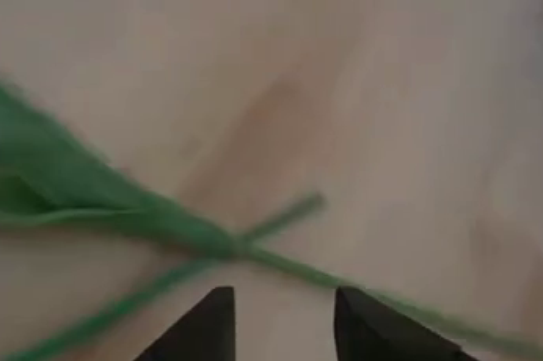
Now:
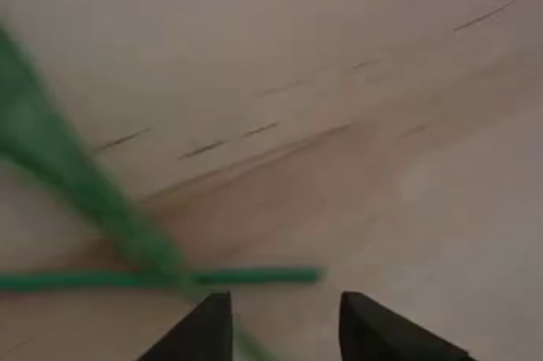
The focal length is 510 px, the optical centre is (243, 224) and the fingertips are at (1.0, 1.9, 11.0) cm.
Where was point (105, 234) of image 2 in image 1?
[160, 241]
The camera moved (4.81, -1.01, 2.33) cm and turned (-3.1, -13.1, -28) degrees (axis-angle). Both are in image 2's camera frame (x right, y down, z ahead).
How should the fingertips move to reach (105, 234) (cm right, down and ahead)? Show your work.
Same point in image 1: (160, 241)
Lens distortion: small
With the camera's turn undone = (160, 241) rotated by (3.1, 13.1, 28) degrees = (281, 202)
Shift in x = 281 - 105 = 176 px
Pixels from centre = 281 - 243 = 38 px
Depth = (focal length · move right - pixels from centre · move ahead) / shift = (510 · 4.81 - 38 · 2.33) / 176 = (2453.1 - 88.54) / 176 = 2364.56 / 176 = 13.4 cm
Right of the camera = (x - centre x) · depth / focal length = (105 - 243) · 13.4 / 510 = -3.6 cm
Down from the camera = (y - centre y) · depth / focal length = (234 - 224) · 13.4 / 510 = 0.3 cm
From the fingertips = (right, down, depth) - fingertips = (-3.6, 0.3, 13.4) - (1.0, 1.9, 11.0) = (-4.6, -1.6, 2.4) cm
Would closing now pinch that exact spot? no
